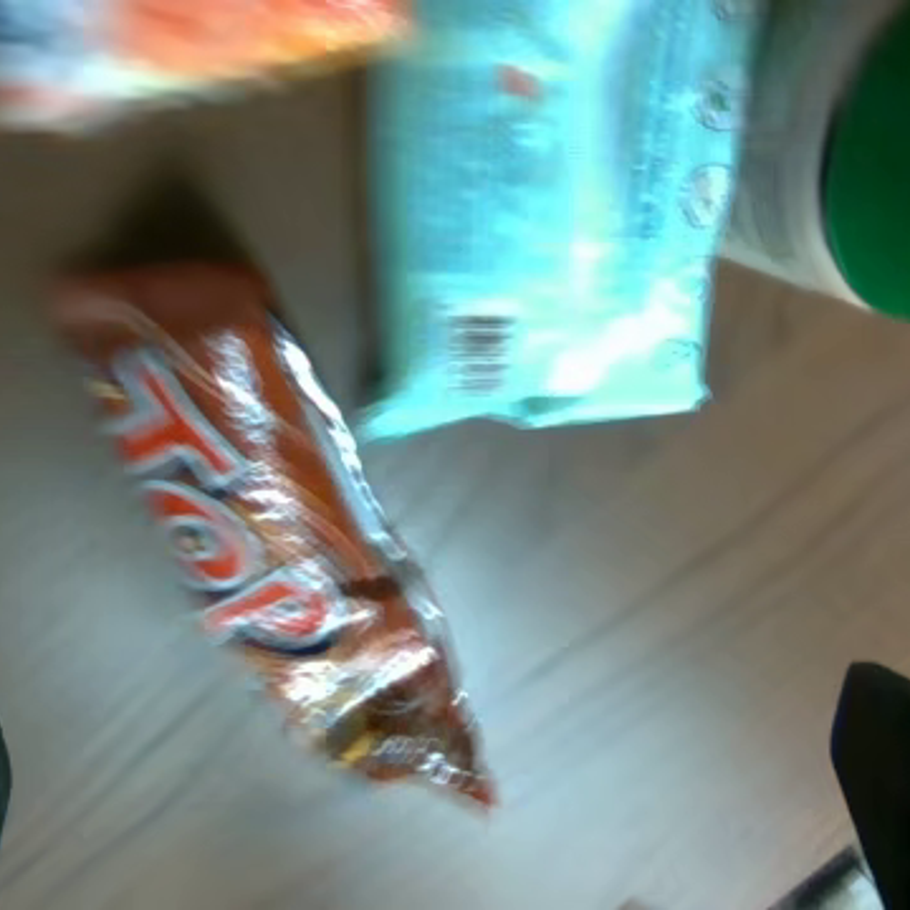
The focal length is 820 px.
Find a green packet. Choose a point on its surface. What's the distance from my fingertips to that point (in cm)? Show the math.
Where the fingertips would meet: pixel (397, 753), depth ≈ 9.5 cm
Green packet: pixel (554, 102), depth ≈ 15.4 cm
Forward = object depth - fingertip depth = 15.4 - 9.5 = 5.9 cm
Right of the fingertips ≈ 3.0 cm
Down from the fingertips ≈ -10.1 cm
Total distance = sqrt(forward^2 + right^2 + down^2) = sqrt(5.9^2 + 3.0^2 + (-10.1)^2) = 12.1 cm
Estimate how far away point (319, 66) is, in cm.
17.1
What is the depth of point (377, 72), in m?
0.16
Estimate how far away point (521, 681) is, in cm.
26.5
